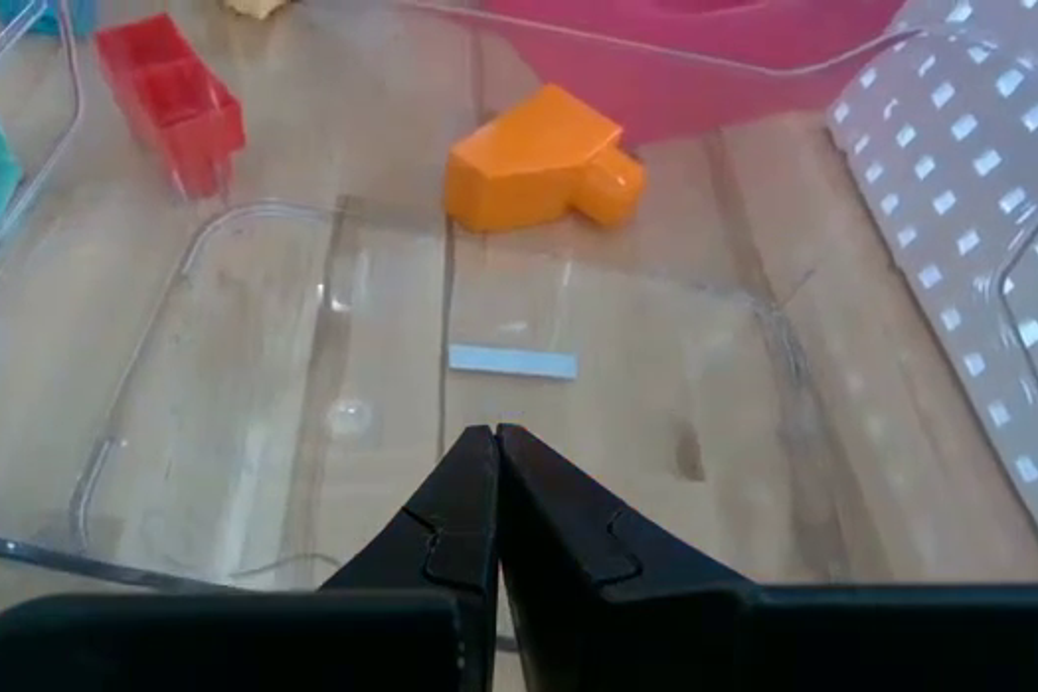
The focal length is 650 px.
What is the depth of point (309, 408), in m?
0.206
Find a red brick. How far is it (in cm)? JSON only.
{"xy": [173, 89], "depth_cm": 22.4}
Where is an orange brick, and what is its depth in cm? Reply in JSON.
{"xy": [538, 161], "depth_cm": 23.8}
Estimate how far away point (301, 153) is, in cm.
26.8
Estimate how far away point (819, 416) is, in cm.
22.8
